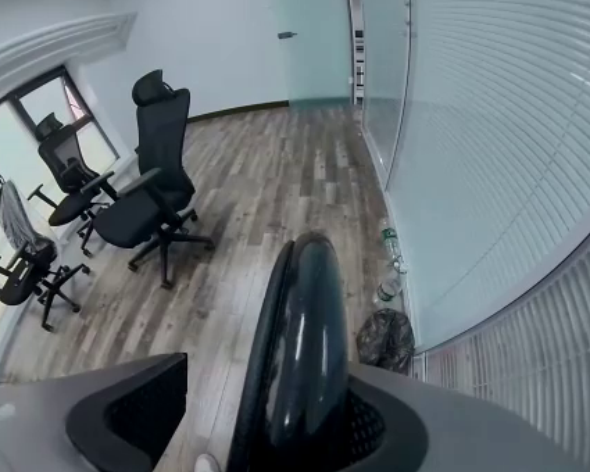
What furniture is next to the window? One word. Chairs
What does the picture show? A wide-angle view from a gripper shows an office room with black office chairs, a wood-look floor, and a glass wall with blinds beside a dark bag and plastic bottles.
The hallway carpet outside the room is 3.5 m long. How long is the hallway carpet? The hallway carpet is 3.5 m long.
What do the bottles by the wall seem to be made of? They seem to be made of clear plastic.
Which one is less deep in the scene, the office chairs at (153, 207) or pixel (338, 200)? office chairs at (153, 207)
what is distance between the office chairs at (153, 207) and pixel (290, 72)
(Unit: millimetres) 2515
